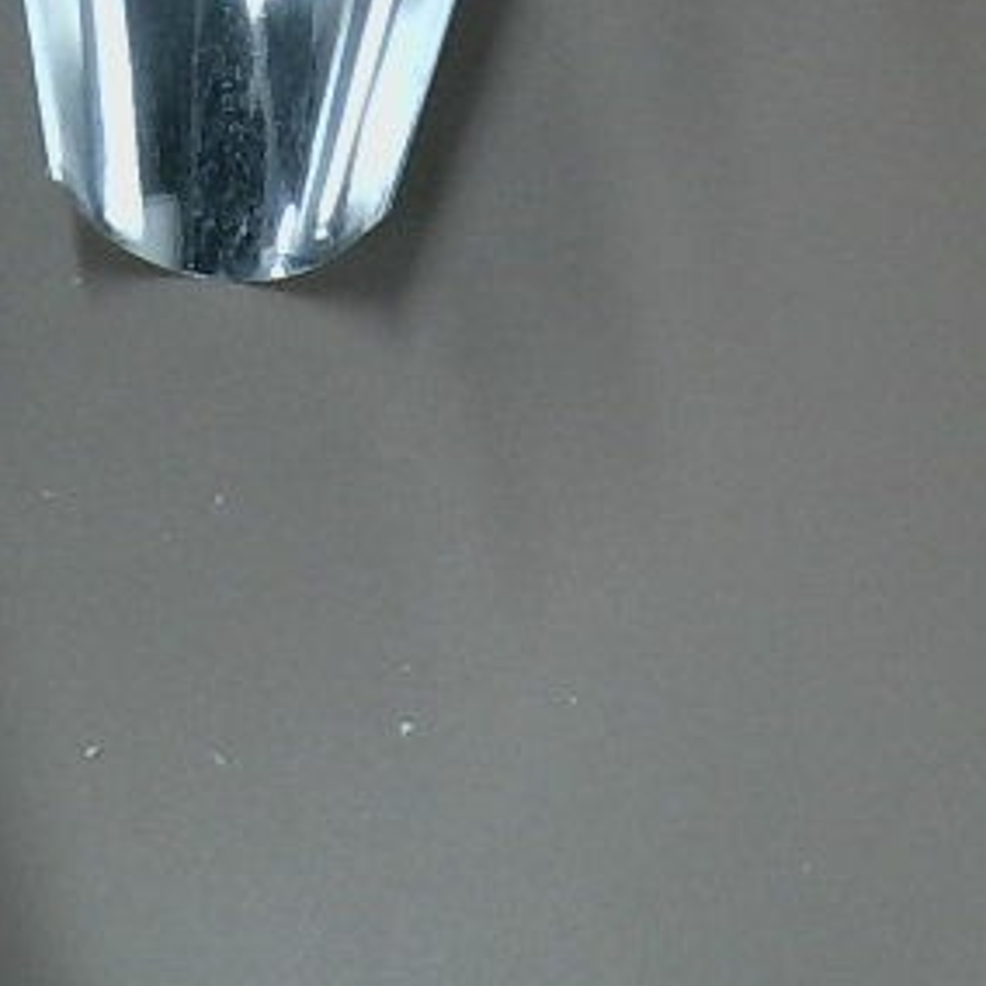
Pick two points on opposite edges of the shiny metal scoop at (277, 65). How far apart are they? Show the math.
Physical size ≈ 7.9 cm
Edges: (32, 65), (439, 65)
Size in pixels = 439 - 32 = 407 px
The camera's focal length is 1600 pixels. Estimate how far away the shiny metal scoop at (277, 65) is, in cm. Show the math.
Depth = focal length * physical size / size in pixels = 1600 * 7.9 / 407 = 31.1 cm
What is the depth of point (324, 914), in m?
0.35
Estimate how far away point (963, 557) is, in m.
0.34
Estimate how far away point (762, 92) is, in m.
0.33
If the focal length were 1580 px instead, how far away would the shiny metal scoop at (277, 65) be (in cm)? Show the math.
Depth = focal length * physical size / size in pixels = 1580 * 7.9 / 407 = 30.7 cm
